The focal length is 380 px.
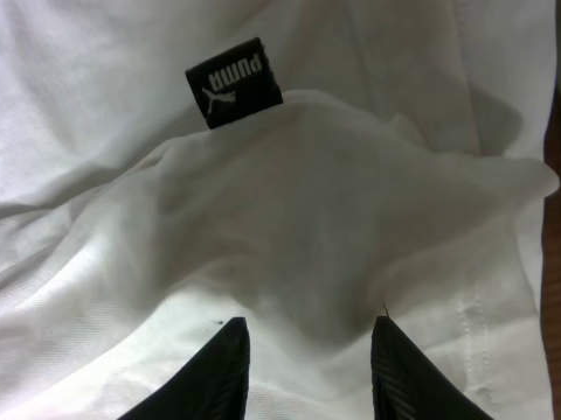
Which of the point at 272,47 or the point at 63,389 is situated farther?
the point at 63,389

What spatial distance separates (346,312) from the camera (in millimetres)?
115

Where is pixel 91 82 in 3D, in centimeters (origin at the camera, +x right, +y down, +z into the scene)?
(-5.0, -3.4, 10.5)

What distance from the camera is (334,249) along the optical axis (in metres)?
0.109

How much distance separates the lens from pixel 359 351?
12.1 cm

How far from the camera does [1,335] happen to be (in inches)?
4.88

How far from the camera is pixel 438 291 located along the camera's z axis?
0.111 metres

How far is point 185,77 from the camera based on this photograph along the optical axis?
10.3 cm

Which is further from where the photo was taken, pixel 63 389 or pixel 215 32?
pixel 63 389

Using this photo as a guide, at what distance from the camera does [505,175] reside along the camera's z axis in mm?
100

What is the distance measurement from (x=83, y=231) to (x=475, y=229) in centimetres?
11.2

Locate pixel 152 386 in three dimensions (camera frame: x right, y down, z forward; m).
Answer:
(-0.042, 0.059, 0.130)

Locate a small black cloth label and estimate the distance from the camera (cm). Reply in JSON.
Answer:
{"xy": [233, 81], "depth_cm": 9.5}

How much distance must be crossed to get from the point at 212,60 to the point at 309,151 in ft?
0.109

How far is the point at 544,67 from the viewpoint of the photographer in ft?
0.310

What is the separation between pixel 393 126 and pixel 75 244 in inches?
3.82

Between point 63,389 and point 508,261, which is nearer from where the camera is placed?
point 508,261

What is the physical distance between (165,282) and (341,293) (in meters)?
0.052
